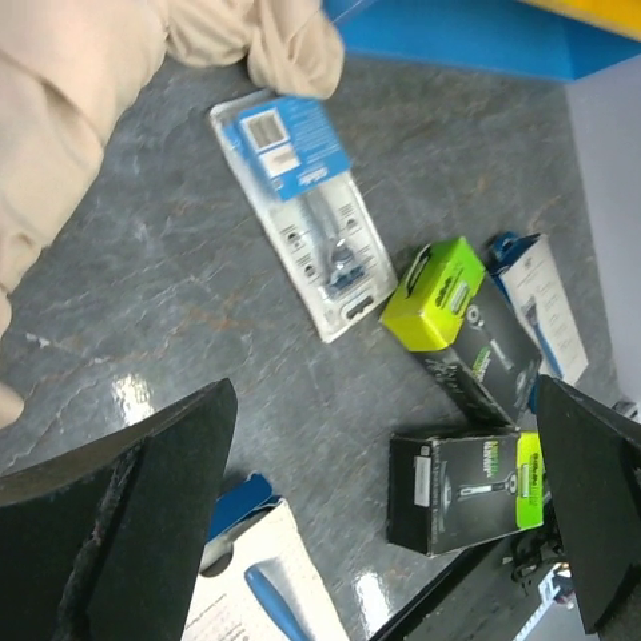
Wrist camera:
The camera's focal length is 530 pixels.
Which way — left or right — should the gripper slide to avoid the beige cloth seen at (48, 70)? right
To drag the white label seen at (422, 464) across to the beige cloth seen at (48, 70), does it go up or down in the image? up
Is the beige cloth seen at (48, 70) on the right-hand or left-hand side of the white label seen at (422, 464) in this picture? left
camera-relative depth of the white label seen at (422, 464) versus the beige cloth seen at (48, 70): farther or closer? farther
